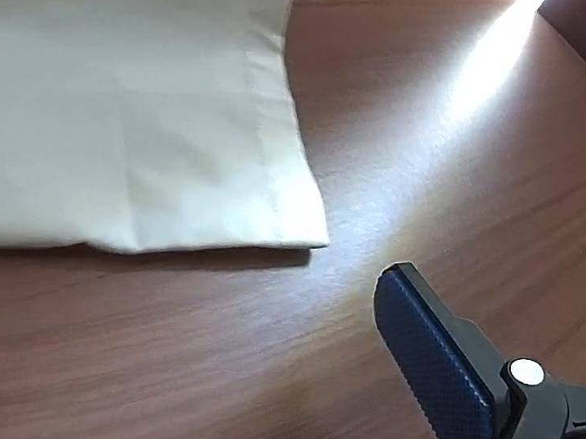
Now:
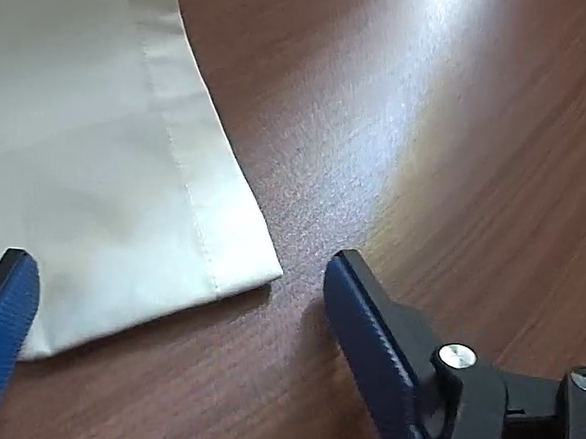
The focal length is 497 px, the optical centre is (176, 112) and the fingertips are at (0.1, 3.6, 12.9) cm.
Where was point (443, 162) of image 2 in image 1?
[446, 212]
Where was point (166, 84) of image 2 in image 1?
[261, 85]
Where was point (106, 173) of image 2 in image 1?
[203, 132]
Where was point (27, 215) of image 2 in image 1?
[122, 144]
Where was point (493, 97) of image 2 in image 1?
[492, 183]
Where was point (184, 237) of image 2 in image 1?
[262, 196]
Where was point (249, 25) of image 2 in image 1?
[328, 67]
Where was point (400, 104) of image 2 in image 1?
[425, 163]
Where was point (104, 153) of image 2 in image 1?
[202, 117]
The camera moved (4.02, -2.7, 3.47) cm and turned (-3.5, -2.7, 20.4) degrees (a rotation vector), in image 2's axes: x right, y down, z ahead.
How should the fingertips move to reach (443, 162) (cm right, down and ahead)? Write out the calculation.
In image 1: (446, 212)
Lens distortion: significant, but it mostly cancels in the depth
Corrected for the turn = (446, 212) rotated by (3.5, 2.7, -20.4) degrees = (489, 77)
Parallax in y = 77 − 162 = -85 px
Pixels from centre = 77 − 112 = -35 px
Depth = (focal length × move down − pixels from centre × move ahead) ÷ parallax = (497 × (-2.7) − (-35) × 3.47) ÷ (-85) = (-1341.9 − (-121.45)) ÷ (-85) = -1220.45 ÷ (-85) = 14.4 cm
Right of the camera ≈ 8.7 cm
Down from the camera ≈ 1.6 cm
Offset = (right, down, depth) − fingertips = (8.7, 1.6, 14.4) − (0.1, 3.6, 12.9) = (8.6, -2.0, 1.5) cm
Is that point where the fingertips would close? no
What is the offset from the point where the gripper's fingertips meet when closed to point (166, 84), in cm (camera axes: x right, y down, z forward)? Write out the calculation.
In image 1: (261, 85)
Lens distortion: small
Corrected for the turn = (261, 85) rotated by (3.5, 2.7, -20.4) degrees = (265, 22)
Parallax in x = 265 − 166 = 99 px
Pixels from centre = 265 − 176 = 89 px
Depth = (focal length × move right − pixels from centre × move ahead) ÷ parallax = (497 × 4.02 − 89 × 3.47) ÷ 99 = (1997.94 − 308.83) ÷ 99 = 1689.11 ÷ 99 = 17.1 cm
Right of the camera = (x − centre x) × depth ÷ focal length = (166 − 176) × 17.1 ÷ 497 = -0.3 cm
Down from the camera = (y − centre y) × depth ÷ focal length = (84 − 112) × 17.1 ÷ 497 = -1.0 cm
Offset = (right, down, depth) − fingertips = (-0.3, -1.0, 17.1) − (0.1, 3.6, 12.9) = (-0.4, -4.6, 4.2) cm
Is that point where the fingertips would close? no
